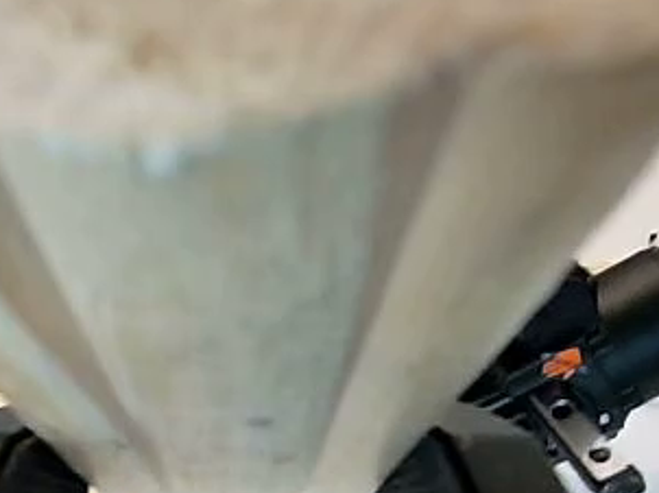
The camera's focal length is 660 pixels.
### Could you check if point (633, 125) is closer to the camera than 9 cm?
yep

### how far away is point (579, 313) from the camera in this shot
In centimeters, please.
22.8 cm

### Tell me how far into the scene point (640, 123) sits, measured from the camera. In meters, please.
0.047 m

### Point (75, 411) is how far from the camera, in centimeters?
6.0 cm

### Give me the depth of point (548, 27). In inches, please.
1.8 in

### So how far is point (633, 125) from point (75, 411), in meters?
0.051 m

